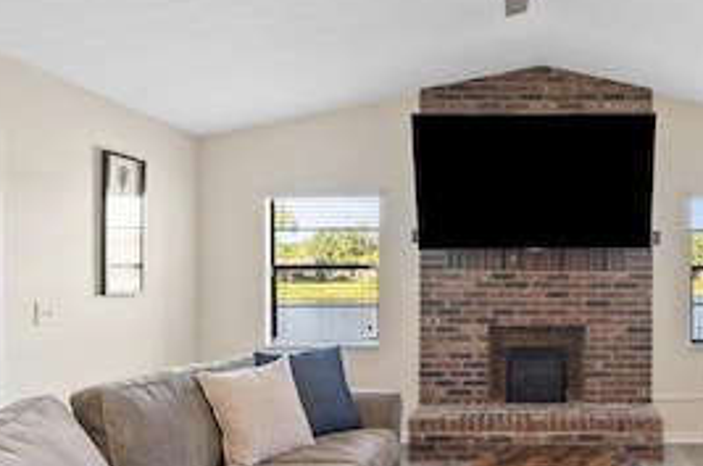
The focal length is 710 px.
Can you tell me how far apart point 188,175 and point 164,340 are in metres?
1.31

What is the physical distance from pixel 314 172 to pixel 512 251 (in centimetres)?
168

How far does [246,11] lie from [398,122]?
214 cm

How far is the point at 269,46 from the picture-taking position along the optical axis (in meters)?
4.41

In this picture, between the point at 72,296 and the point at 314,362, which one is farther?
the point at 72,296

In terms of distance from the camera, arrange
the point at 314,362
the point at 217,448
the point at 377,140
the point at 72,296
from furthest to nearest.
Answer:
1. the point at 377,140
2. the point at 72,296
3. the point at 314,362
4. the point at 217,448

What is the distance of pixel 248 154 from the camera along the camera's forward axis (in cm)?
616

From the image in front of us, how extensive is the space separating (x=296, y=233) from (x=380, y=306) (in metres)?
0.91

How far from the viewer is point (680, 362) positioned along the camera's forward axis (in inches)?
199

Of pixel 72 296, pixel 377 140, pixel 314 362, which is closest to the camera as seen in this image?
pixel 314 362

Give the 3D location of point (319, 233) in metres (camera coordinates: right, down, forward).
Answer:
(-0.19, 0.02, 6.00)

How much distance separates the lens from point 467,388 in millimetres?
5465

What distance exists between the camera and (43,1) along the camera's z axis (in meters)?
3.67

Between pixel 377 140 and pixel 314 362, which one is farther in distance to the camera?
pixel 377 140

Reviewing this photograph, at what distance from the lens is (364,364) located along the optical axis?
571 cm

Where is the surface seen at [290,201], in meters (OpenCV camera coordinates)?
(-0.40, -0.22, 6.08)

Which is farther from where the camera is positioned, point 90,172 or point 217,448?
point 90,172

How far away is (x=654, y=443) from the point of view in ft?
15.1

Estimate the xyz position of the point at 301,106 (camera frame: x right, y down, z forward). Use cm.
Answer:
(-29, -91, 572)

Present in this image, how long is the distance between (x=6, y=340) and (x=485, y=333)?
9.90 feet

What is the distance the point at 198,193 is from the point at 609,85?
11.0 ft

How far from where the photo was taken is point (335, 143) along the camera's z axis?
5969 millimetres

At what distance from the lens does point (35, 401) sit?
2518 millimetres
